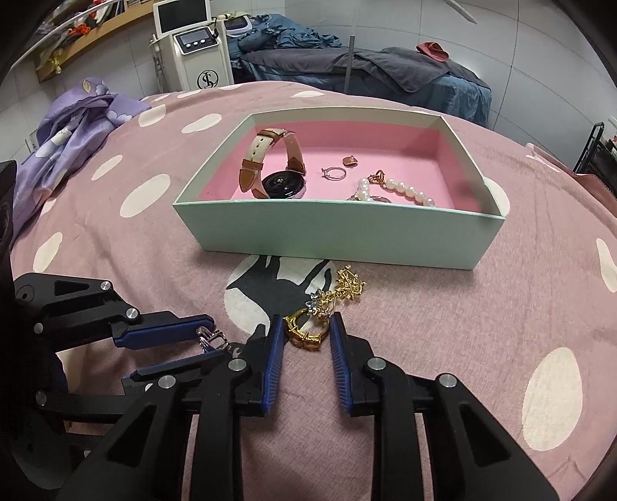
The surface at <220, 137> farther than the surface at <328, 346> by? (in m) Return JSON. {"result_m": 0.156}
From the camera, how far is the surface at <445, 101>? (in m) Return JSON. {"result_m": 0.543}
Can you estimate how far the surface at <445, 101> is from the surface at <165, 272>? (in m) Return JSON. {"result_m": 0.856}
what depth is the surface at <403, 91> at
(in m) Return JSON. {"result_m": 0.570}
